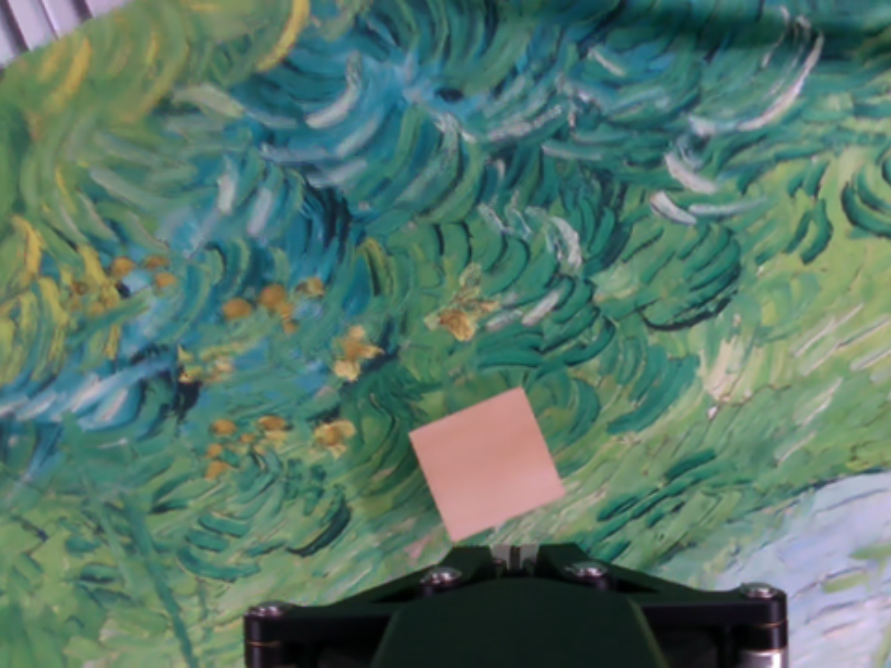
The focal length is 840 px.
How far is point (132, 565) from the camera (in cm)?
46.4
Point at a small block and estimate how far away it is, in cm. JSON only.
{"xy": [483, 453], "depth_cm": 41.2}
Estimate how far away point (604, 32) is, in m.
0.485
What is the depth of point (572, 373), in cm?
47.5
